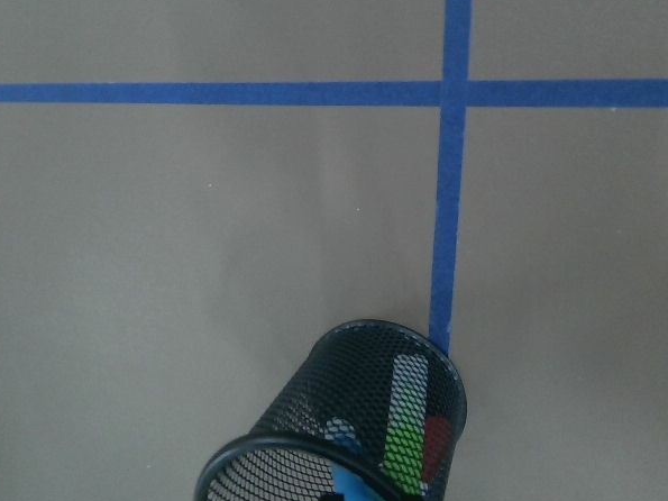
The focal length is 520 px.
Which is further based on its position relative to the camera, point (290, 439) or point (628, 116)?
point (628, 116)

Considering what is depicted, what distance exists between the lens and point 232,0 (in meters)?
0.226

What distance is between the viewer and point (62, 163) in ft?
0.937

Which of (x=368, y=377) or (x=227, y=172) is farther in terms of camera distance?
(x=227, y=172)

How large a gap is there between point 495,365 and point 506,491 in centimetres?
6.8

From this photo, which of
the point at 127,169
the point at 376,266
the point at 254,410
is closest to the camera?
the point at 376,266

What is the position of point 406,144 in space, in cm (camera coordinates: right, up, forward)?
(3.1, 4.5, 21.9)

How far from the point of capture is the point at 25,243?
31.4 cm

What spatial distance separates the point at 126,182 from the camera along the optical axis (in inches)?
10.81

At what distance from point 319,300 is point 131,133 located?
0.129 meters

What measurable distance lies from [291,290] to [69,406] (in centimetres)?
19.7

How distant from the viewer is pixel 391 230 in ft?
0.765

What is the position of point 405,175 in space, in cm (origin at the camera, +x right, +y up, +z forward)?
(3.1, 3.2, 22.3)

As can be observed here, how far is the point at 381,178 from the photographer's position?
0.746 ft

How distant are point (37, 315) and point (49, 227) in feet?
0.213

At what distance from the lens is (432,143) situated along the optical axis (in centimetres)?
21.5

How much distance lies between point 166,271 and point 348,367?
0.415 ft

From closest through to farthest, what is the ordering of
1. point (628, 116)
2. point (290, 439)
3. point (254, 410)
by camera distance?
point (290, 439) → point (628, 116) → point (254, 410)

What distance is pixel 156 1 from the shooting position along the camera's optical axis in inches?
9.37

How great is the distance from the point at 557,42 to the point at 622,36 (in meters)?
0.021

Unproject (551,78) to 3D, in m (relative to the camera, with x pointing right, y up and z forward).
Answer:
(0.082, 0.065, 0.194)

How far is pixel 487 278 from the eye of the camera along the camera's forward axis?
22.5 cm

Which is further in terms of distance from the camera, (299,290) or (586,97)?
(299,290)
